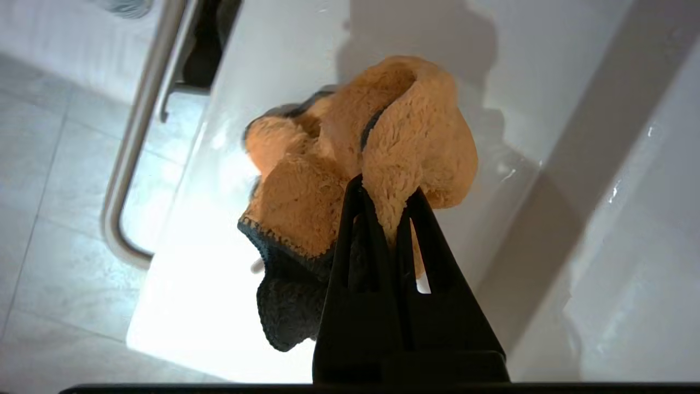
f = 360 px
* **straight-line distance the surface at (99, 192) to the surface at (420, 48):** 37.4 inches
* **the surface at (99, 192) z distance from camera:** 35.1 inches
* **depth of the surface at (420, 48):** 9.2 inches
